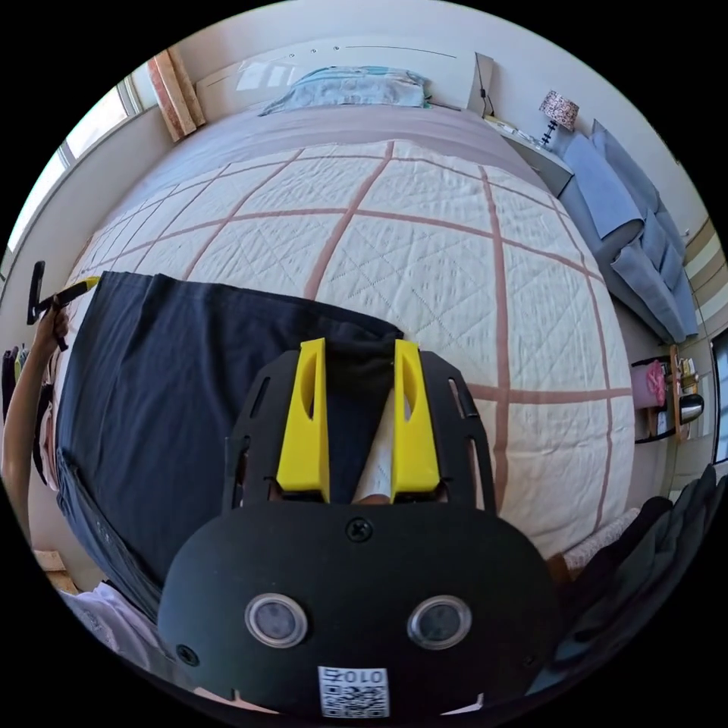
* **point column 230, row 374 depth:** 15.1cm.
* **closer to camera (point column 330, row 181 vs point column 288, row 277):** Point column 288, row 277.
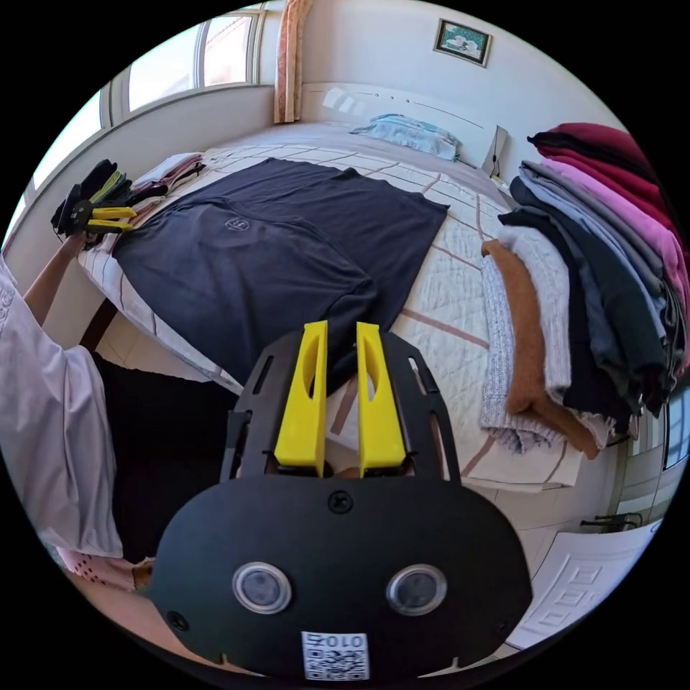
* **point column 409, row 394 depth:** 7.9cm.
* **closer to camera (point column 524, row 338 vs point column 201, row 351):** Point column 524, row 338.
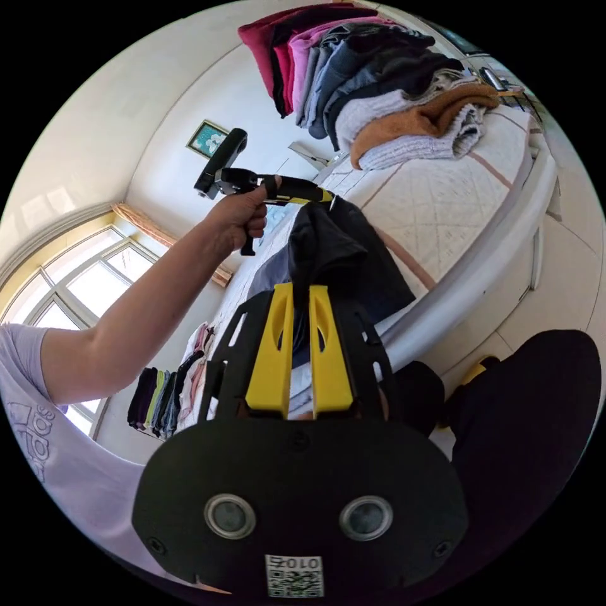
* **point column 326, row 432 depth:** 4.7cm.
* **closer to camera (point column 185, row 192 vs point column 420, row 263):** Point column 420, row 263.
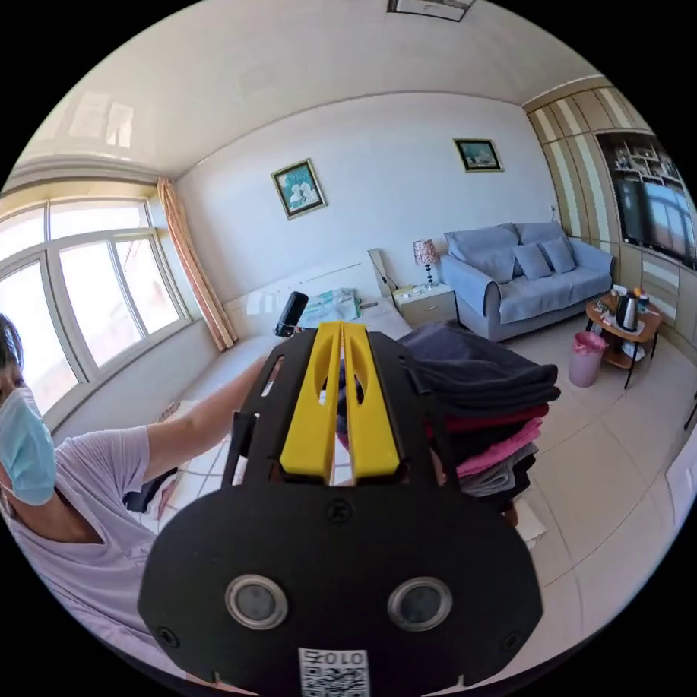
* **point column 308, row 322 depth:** 183.0cm.
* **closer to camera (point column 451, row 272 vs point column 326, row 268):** Point column 451, row 272.
